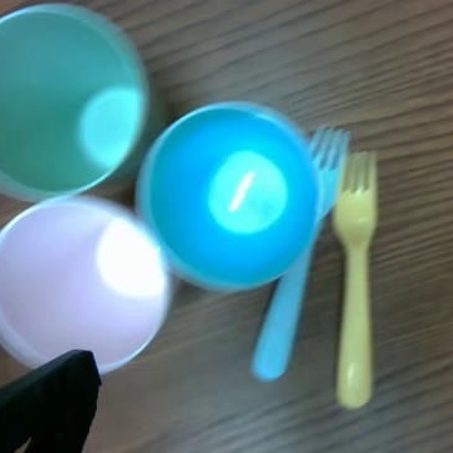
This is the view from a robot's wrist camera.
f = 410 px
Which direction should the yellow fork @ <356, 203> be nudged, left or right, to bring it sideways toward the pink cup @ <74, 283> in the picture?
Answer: left
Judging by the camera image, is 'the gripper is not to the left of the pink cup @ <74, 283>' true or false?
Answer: true
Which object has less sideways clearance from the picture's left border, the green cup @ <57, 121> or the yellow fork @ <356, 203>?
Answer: the green cup
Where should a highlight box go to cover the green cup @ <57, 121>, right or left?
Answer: left
